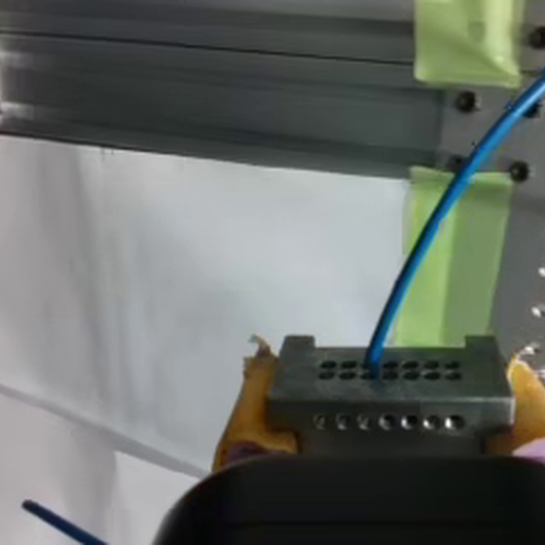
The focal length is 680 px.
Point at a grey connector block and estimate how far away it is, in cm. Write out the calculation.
Pixel: (389, 384)
Edges: (269, 395), (512, 395)
Apparent span = 512 - 269 = 243 px
Real span ~ 4.4 cm
Depth = focal length * real span / apparent span = 680 * 4.4 / 243 = 12.3 cm
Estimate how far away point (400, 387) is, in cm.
12.5
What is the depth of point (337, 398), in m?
0.12
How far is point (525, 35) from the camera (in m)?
0.31
